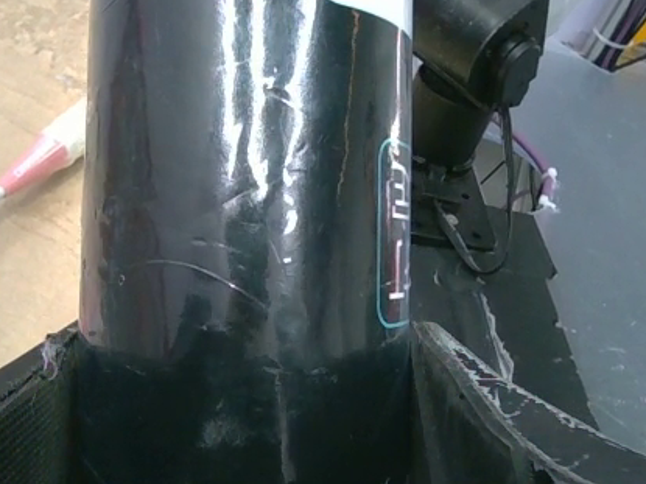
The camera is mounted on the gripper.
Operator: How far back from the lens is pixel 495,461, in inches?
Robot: Looks like 3.7 inches.
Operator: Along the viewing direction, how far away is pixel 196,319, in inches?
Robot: About 4.1 inches.
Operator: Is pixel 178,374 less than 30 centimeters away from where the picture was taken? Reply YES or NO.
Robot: YES
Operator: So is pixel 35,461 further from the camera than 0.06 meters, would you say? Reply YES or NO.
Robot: YES
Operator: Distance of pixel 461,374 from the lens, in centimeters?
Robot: About 11.4 centimeters from the camera.
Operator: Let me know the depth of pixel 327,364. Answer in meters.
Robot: It's about 0.107 meters away.
